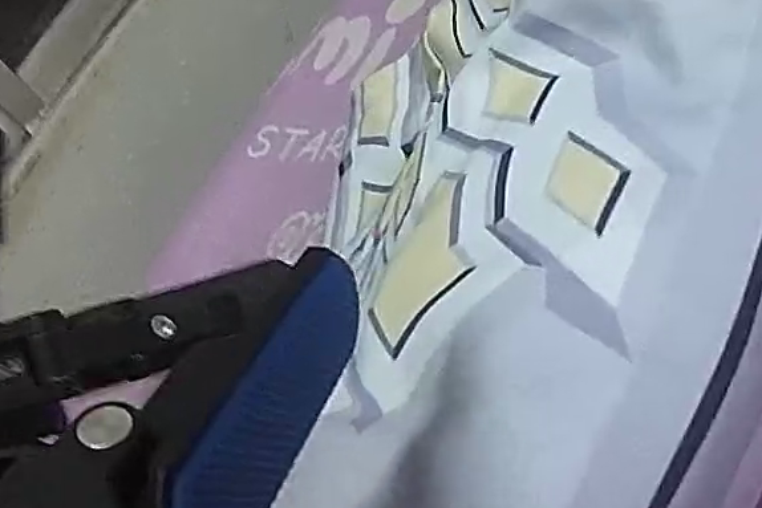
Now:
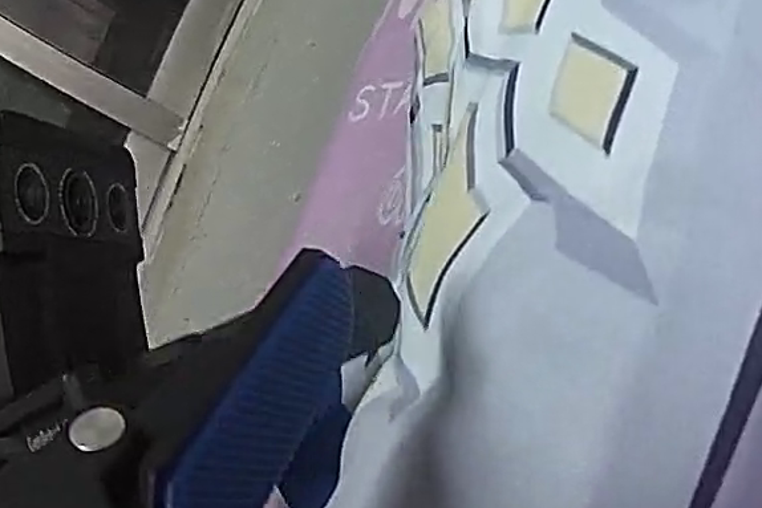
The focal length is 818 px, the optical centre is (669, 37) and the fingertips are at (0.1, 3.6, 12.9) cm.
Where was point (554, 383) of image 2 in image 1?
[540, 418]
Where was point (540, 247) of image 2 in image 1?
[532, 303]
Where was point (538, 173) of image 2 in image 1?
[530, 242]
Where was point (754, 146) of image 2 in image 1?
[717, 251]
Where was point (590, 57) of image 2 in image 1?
[585, 154]
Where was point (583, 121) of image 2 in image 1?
[577, 206]
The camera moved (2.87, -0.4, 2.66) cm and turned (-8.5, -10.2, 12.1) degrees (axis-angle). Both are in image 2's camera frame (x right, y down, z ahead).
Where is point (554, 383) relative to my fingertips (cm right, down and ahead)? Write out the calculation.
In image 1: (540, 418)
Lens distortion: significant, but it mostly cancels in the depth
Without the rotation = (540, 418) rotated by (8.5, 10.2, -12.1) degrees = (754, 281)
Disparity in x = 754 - 554 = 200 px
Pixels from centre = 754 - 669 = 85 px
Depth = (focal length × move right - pixels from centre × move ahead) / disparity = (818 × 2.87 - 85 × 2.66) / 200 = (2347.66 - 226.1) / 200 = 2121.56 / 200 = 10.6 cm
Right of the camera ≈ -1.6 cm
Down from the camera ≈ 4.8 cm
Offset = (right, down, depth) - fingertips = (-1.6, 4.8, 10.6) - (0.1, 3.6, 12.9) = (-1.7, 1.2, -2.3) cm
Is that point where the fingertips would close? maybe
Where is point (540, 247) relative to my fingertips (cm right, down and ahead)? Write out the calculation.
In image 1: (532, 303)
Lens distortion: small
Without the rotation = (532, 303) rotated by (8.5, 10.2, -12.1) degrees = (724, 180)
Disparity in x = 724 - 540 = 184 px
Pixels from centre = 724 - 669 = 55 px
Depth = (focal length × move right - pixels from centre × move ahead) / disparity = (818 × 2.87 - 55 × 2.66) / 184 = (2347.66 - 146.3) / 184 = 2201.36 / 184 = 12.0 cm
Right of the camera = (x - centre x) × depth / focal length = (540 - 669) × 12.0 / 818 = -1.9 cm
Down from the camera = (y - centre y) × depth / focal length = (247 - 37) × 12.0 / 818 = 3.1 cm
Offset = (right, down, depth) - fingertips = (-1.9, 3.1, 12.0) - (0.1, 3.6, 12.9) = (-2.0, -0.5, -0.9) cm
Is that point where the fingertips would close? maybe
